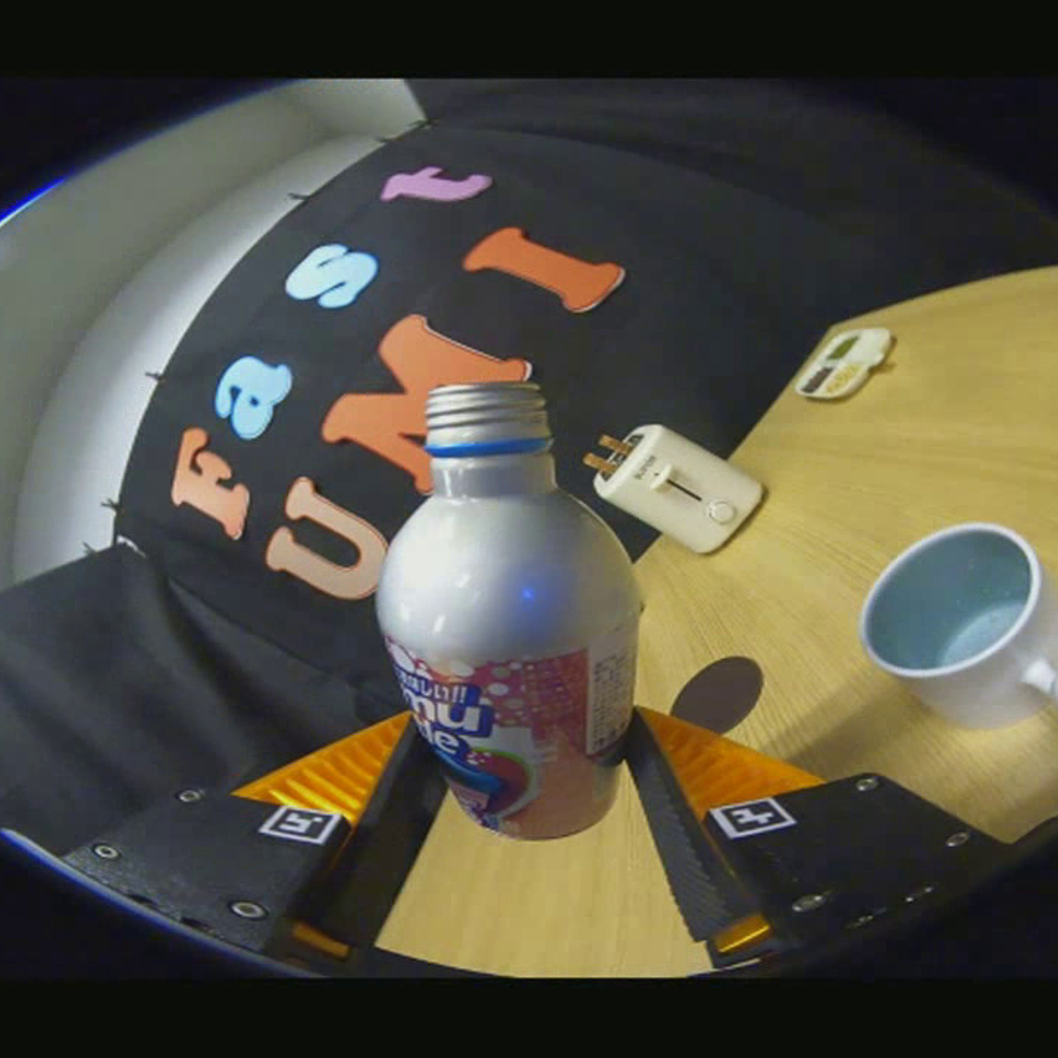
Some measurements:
<question>Does the silver aluminium bottle at [506, 588] measure less than 4.5 inches from side to side? Yes or no?</question>
<answer>Yes.</answer>
<question>The silver aluminium bottle at [506, 588] or the dark round disc at [722, 691]: which one is farther away from the camera?</question>
<answer>The dark round disc.</answer>
<question>I need the actual distance from the dark round disc at [722, 691] to the silver aluminium bottle at [506, 588], not the on-screen one. [inches]</question>
<answer>12.6 inches.</answer>
